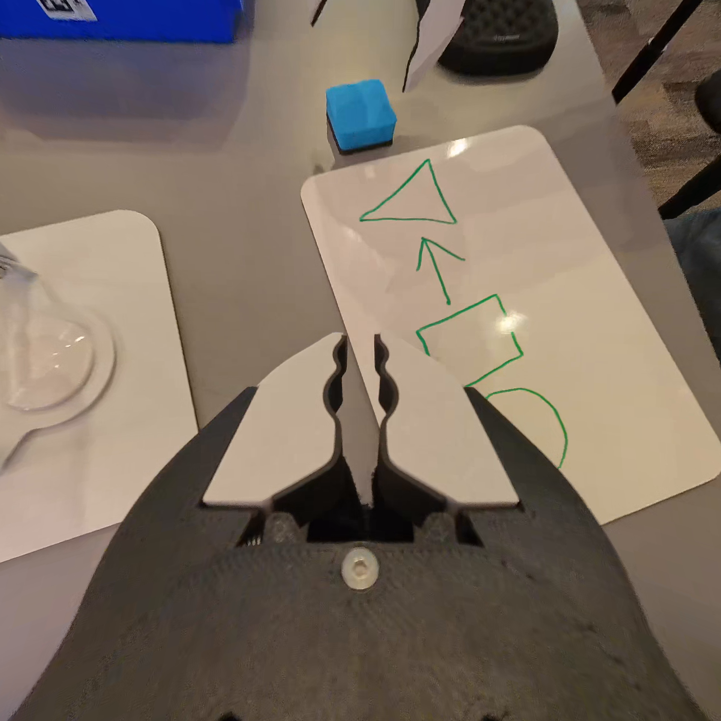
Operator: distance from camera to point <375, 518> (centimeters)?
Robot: 19.9 centimeters
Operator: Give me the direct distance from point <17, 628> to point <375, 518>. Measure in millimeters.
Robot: 219 millimeters
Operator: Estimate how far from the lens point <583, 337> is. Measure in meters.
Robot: 0.232 meters
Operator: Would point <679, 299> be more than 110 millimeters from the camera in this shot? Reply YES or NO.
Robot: YES
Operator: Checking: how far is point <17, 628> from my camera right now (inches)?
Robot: 7.0 inches
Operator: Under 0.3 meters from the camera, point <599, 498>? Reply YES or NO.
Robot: YES
